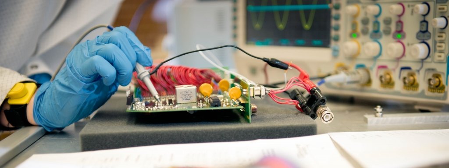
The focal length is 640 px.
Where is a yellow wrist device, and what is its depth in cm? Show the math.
Position in the image: (21, 93)
Endpoints: (7, 101), (36, 85)
Size in the image = sqrt((36 - 7)**2 + (101 - 85)**2) = 33 px
True size ~ 3.7 cm
Distance = focal length * true size / size in the image = 640 * 3.7 / 33 = 71.8 cm
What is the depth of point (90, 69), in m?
0.666
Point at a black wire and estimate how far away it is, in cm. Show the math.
Position in the image: (202, 50)
Endpoints: (149, 72), (261, 58)
Size in the image = sqrt((261 - 149)**2 + (72 - 58)**2) = 113 px
True size ~ 12.5 cm
Distance = focal length * true size / size in the image = 640 * 12.5 / 113 = 70.8 cm
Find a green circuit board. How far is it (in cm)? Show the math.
Position in the image: (196, 104)
Endpoints: (128, 106), (249, 100)
Size in the image = sqrt((249 - 128)**2 + (106 - 100)**2) = 121 px
True size ~ 12.5 cm
Distance = focal length * true size / size in the image = 640 * 12.5 / 121 = 66.1 cm
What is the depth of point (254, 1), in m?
0.997
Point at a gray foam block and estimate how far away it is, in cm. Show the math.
Position in the image: (190, 126)
Endpoints: (81, 131), (315, 122)
Size in the image = sqrt((315 - 81)**2 + (131 - 122)**2) = 234 px
True size ~ 23.1 cm
Distance = focal length * true size / size in the image = 640 * 23.1 / 234 = 63.2 cm
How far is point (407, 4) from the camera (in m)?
0.780
